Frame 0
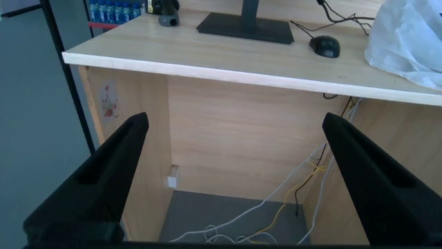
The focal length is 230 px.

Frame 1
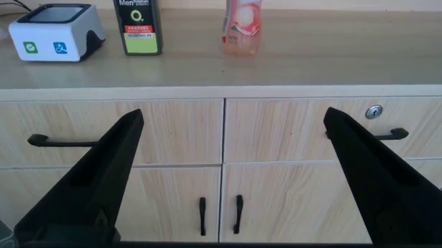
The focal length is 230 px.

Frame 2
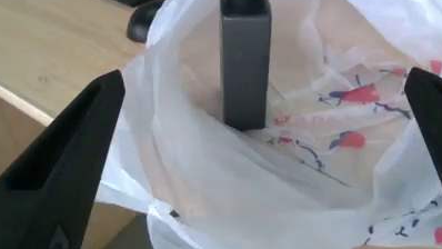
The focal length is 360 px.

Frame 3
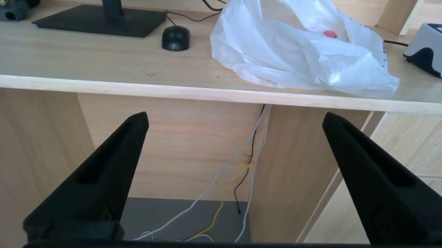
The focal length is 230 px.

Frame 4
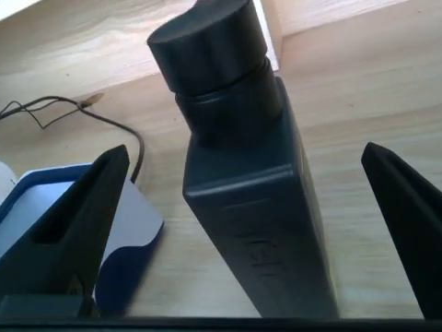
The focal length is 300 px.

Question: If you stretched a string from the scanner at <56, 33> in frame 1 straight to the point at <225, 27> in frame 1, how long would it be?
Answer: approx 10 inches

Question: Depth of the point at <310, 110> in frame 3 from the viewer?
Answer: About 21 inches from the camera.

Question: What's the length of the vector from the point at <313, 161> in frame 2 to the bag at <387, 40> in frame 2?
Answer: Roughly 5 inches in a straight line.

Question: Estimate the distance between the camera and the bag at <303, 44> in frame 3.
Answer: Estimated at 10 inches.

